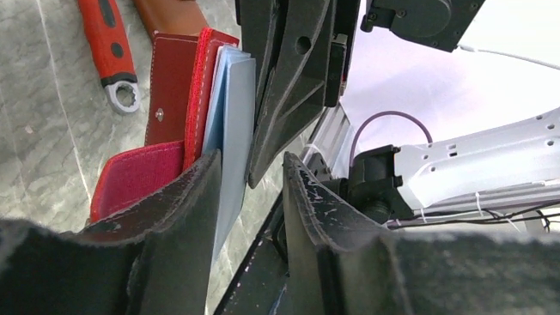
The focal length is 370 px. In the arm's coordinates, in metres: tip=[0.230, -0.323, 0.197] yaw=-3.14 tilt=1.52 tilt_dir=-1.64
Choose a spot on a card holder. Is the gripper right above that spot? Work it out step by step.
Card holder: at (200, 91)
Going straight down, the gripper lands at: (31, 232)
Error right in the image ≈ -0.029 m (as if seen from straight overhead; perspective puts the point's pixel right of the landing spot)
Error up in the image ≈ 0.018 m
Image right, in the arm's axes = (cos(yaw), sin(yaw)) = (cos(-3.14), sin(-3.14)) = (-1.000, -0.002)
Image up, in the arm's axes = (-sin(yaw), cos(yaw)) = (0.002, -1.000)
Move = error right × image right + error up × image up = -0.029 × (-1.000, -0.002) + 0.018 × (0.002, -1.000) = (0.029, -0.018) m
Target = tip + move = (0.230, -0.323) + (0.029, -0.018) = (0.259, -0.341) m
Distance to move = √(0.029² + (-0.018)²) = 0.034 m
Lined up (within 0.02 m)? 0.034 ≥ 0.02, so no
